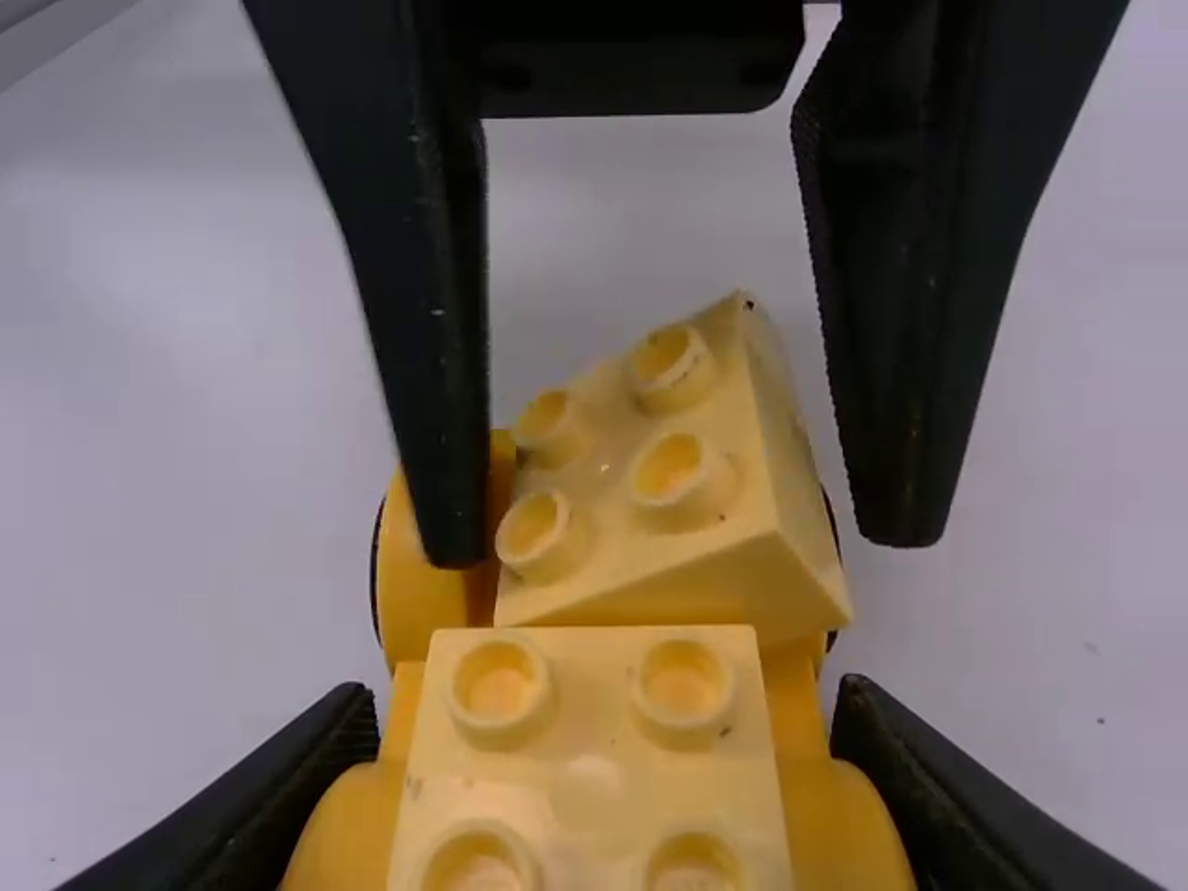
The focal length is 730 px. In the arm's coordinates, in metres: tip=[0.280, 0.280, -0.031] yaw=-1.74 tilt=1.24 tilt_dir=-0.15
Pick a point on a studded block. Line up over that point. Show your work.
Studded block: at (593, 754)
Going straight down, the gripper lands at: (601, 720)
Offset right in the image ≈ 0.000 m
Offset up in the image ≈ -0.016 m
Image right, in the arm's axes = (cos(yaw), sin(yaw)) = (cos(-1.74), sin(-1.74)) = (-0.168, -0.986)
Image up, in the arm's axes = (-sin(yaw), cos(yaw)) = (0.986, -0.168)
Move = offset right × image right + offset up × image up = 0.000 × (-0.168, -0.986) + (-0.016) × (0.986, -0.168) = (-0.016, 0.003) m
Goal = tip + move = (0.280, 0.280) + (-0.016, 0.003) = (0.264, 0.283) m
Distance to move = √((-0.016)² + 0.003²) = 0.016 m
Already lined up (within 0.02 m)? 0.016 < 0.02, so yes
